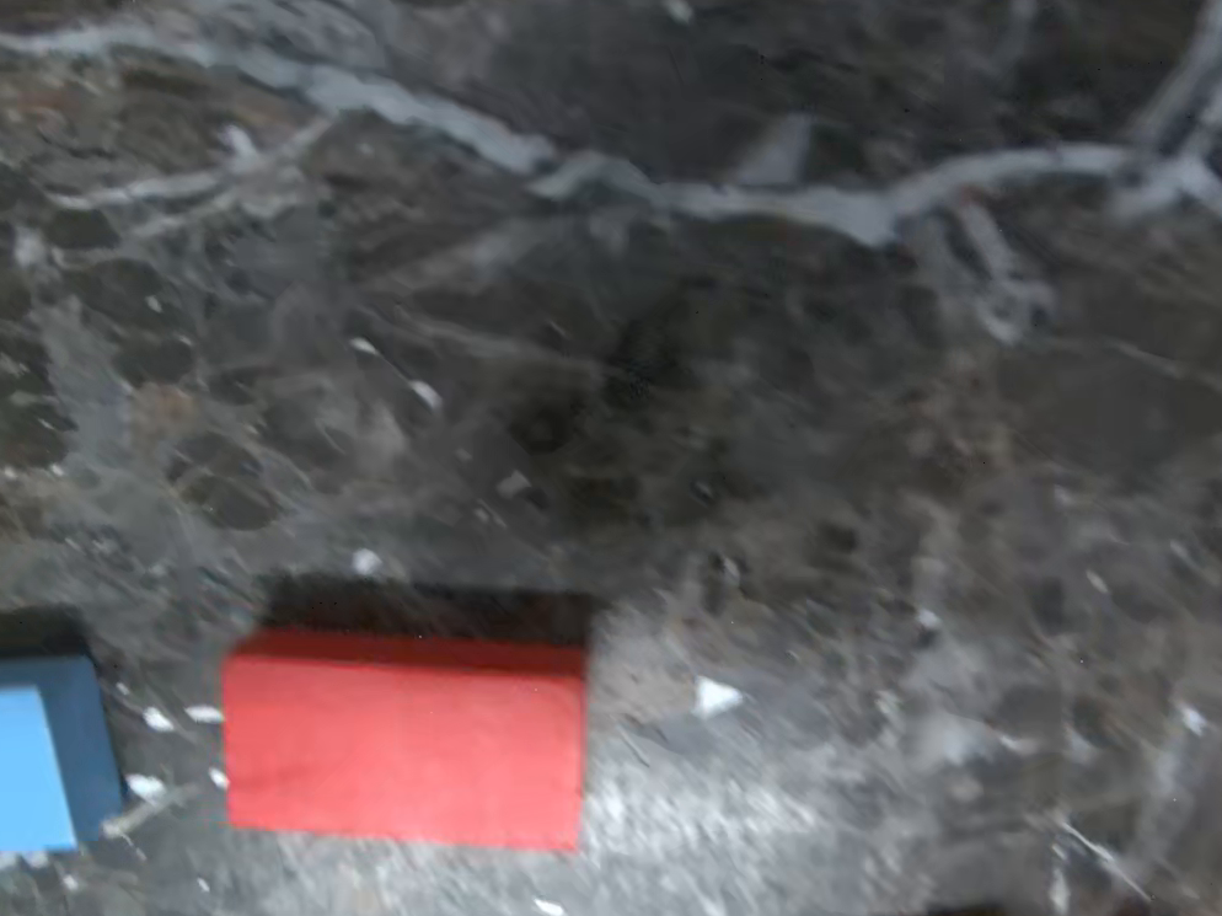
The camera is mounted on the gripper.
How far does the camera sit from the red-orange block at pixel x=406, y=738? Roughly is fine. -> 0.14 m.
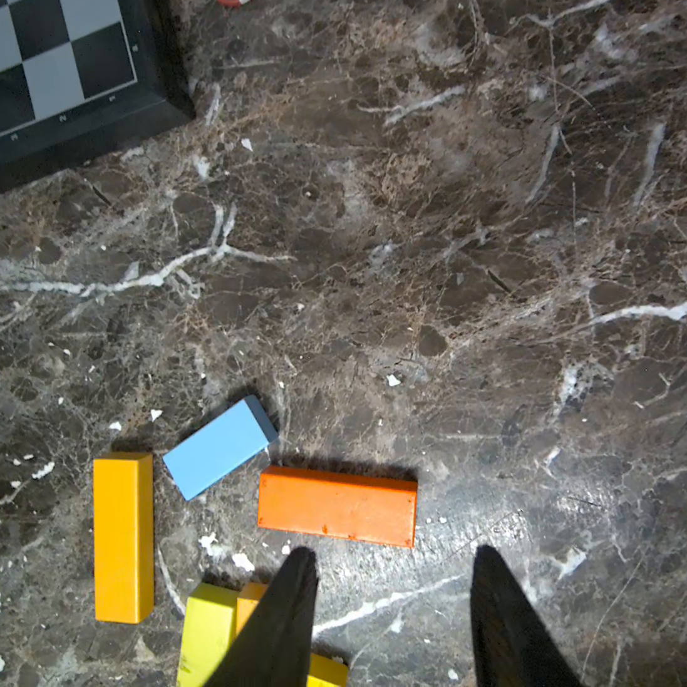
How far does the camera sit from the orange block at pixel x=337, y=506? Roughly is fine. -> 0.23 m.
